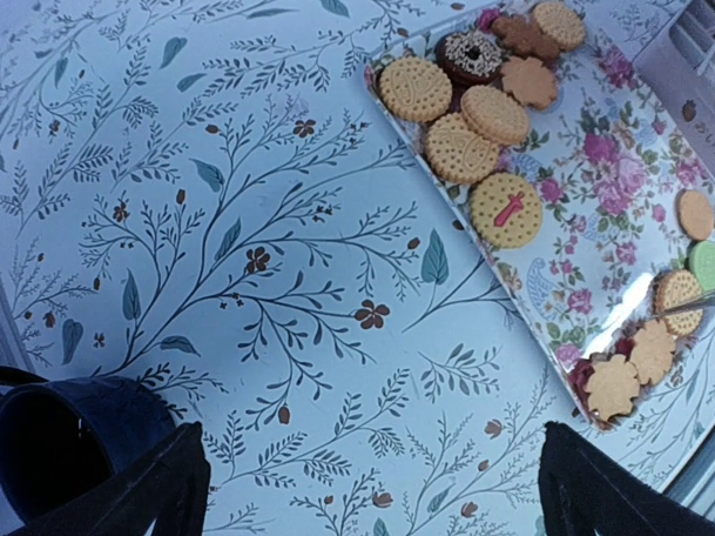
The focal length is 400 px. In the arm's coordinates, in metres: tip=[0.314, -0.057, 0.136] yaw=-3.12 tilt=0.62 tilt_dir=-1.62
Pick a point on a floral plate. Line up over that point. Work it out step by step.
Floral plate: pixel (606, 159)
Going straight down, the gripper lands at: (361, 378)
Error right in the picture ≈ 0.177 m
Error up in the picture ≈ 0.145 m
Picture right, in the arm's axes = (cos(yaw), sin(yaw)) = (cos(-3.12), sin(-3.12)) = (-1.000, -0.022)
Picture up, in the arm's axes = (-sin(yaw), cos(yaw)) = (0.022, -1.000)
Move = error right · picture right + error up · picture up = 0.177 · (-1.000, -0.022) + 0.145 · (0.022, -1.000) = (-0.174, -0.149) m
Target = tip + move = (0.314, -0.057) + (-0.174, -0.149) = (0.140, -0.206) m
Distance to move = √((-0.174)² + (-0.149)²) = 0.229 m
Lined up to begin with (within 0.02 m)? 0.229 ≥ 0.02, so no
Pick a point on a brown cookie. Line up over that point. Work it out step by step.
Brown cookie: pixel (528, 80)
Going straight down, the gripper lands at: (361, 378)
Error right in the picture ≈ 0.114 m
Error up in the picture ≈ 0.195 m
Picture right, in the arm's axes = (cos(yaw), sin(yaw)) = (cos(-3.12), sin(-3.12)) = (-1.000, -0.022)
Picture up, in the arm's axes = (-sin(yaw), cos(yaw)) = (0.022, -1.000)
Move = error right · picture right + error up · picture up = 0.114 · (-1.000, -0.022) + 0.195 · (0.022, -1.000) = (-0.110, -0.198) m
Target = tip + move = (0.314, -0.057) + (-0.110, -0.198) = (0.204, -0.255) m
Distance to move = √((-0.110)² + (-0.198)²) = 0.227 m
Lined up to begin with (within 0.02 m)? 0.227 ≥ 0.02, so no
